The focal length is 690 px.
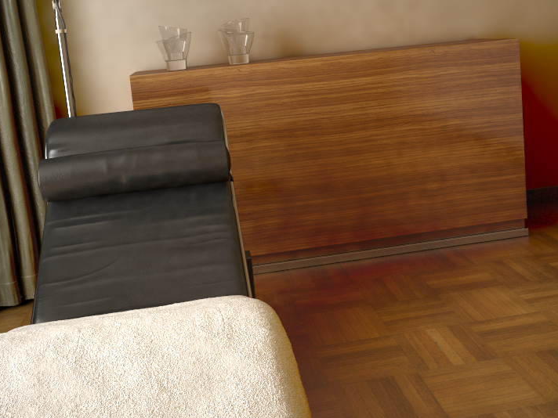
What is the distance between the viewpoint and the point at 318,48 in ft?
10.7

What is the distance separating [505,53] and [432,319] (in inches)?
49.6

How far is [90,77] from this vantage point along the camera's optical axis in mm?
3150

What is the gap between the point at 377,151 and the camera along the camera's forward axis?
2962 mm

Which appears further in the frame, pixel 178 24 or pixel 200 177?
pixel 178 24

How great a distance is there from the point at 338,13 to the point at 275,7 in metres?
0.31

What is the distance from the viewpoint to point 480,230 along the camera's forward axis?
3146 millimetres

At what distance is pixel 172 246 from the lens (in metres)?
2.02

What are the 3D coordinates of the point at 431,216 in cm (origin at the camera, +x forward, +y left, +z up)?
(307, -67, -3)

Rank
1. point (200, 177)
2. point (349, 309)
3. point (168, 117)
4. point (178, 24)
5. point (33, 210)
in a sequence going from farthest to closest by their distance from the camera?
1. point (178, 24)
2. point (33, 210)
3. point (349, 309)
4. point (168, 117)
5. point (200, 177)

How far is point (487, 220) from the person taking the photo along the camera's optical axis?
3.11m

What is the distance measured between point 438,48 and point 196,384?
215 centimetres

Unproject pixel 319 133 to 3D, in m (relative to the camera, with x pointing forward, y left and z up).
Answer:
(2.91, -0.17, 0.32)

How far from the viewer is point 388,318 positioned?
96.9 inches

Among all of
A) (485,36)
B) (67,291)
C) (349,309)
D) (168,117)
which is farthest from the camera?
(485,36)

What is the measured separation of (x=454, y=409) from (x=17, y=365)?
115 cm

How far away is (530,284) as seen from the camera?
2625 mm

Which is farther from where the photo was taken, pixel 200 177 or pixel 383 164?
pixel 383 164

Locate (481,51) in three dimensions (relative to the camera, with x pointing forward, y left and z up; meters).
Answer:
(2.92, -0.88, 0.68)

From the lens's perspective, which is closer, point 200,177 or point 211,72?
point 200,177

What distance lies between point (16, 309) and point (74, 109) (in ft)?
3.03

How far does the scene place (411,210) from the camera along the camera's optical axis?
305cm

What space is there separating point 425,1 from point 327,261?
1.35m
